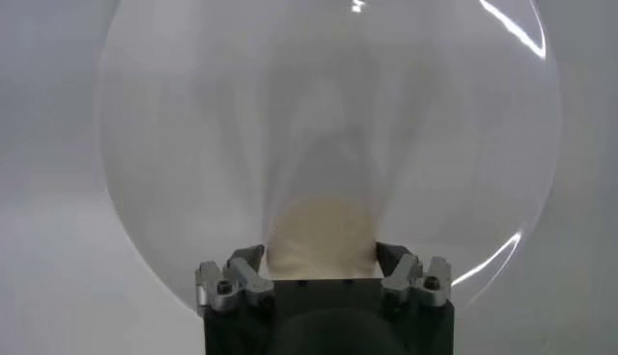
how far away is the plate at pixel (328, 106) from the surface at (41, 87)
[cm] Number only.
20.7
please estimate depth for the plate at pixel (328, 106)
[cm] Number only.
23.6
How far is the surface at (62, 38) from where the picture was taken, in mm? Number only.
223
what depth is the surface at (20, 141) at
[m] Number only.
0.227
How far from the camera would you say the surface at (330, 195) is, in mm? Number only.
242
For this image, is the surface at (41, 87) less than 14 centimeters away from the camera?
Nope.
